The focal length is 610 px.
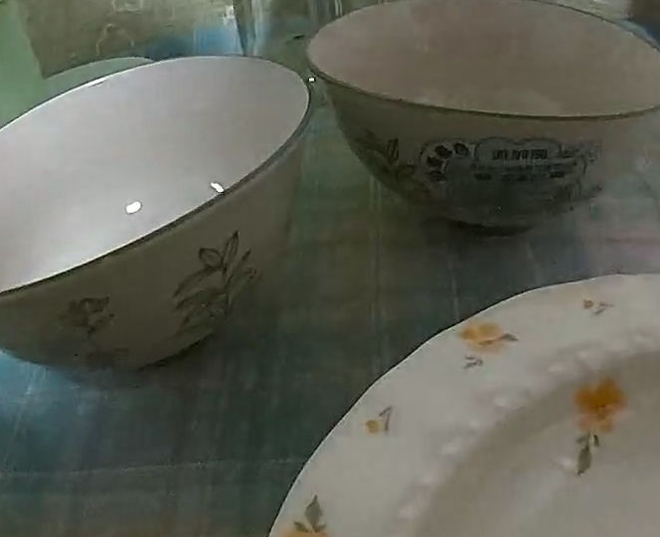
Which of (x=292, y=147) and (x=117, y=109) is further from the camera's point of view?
(x=117, y=109)

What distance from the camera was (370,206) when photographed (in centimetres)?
24.3

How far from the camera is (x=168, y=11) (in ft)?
1.372

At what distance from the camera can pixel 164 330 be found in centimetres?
14.7

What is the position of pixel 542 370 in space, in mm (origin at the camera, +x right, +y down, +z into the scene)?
(47, 21, 128)

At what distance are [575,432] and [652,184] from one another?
16.3 cm

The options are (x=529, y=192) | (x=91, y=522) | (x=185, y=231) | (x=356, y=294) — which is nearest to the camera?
(x=185, y=231)

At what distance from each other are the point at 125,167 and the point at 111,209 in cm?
1.5

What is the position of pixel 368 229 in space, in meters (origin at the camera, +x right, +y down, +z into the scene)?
(0.014, -0.015, 0.231)

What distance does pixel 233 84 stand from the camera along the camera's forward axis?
0.640 ft

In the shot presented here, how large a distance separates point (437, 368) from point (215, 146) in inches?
4.25

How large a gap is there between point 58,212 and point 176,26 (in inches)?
11.07

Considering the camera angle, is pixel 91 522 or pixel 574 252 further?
pixel 574 252

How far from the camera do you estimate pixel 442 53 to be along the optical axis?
9.27 inches

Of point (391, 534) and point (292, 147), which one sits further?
point (292, 147)

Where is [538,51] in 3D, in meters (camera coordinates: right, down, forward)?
(0.080, -0.092, 0.228)

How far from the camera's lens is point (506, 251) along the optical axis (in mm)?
214

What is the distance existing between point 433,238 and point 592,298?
0.283 ft

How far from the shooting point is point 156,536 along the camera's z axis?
144 mm

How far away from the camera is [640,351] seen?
129mm

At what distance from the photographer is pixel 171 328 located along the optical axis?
14.9 centimetres

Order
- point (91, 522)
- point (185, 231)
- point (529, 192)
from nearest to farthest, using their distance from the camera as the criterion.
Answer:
point (185, 231)
point (91, 522)
point (529, 192)

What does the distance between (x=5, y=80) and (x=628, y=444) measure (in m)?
0.348
